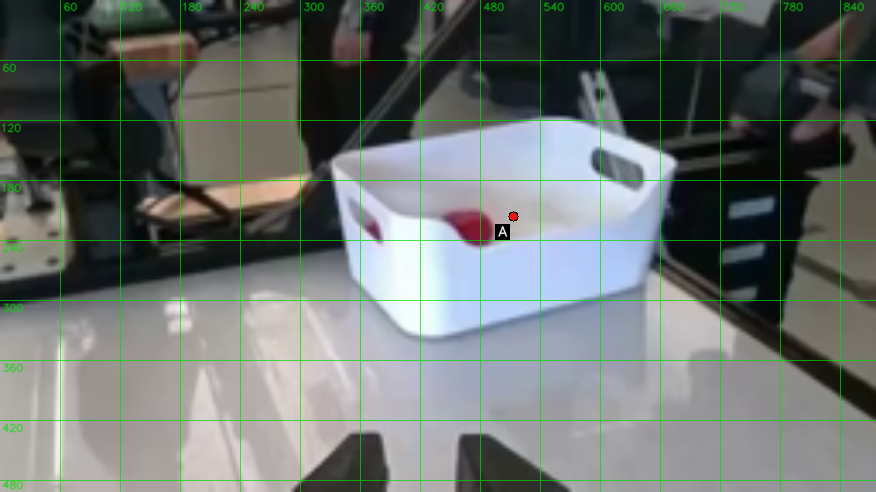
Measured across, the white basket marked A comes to 20 centimetres.
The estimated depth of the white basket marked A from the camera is 61 centimetres.
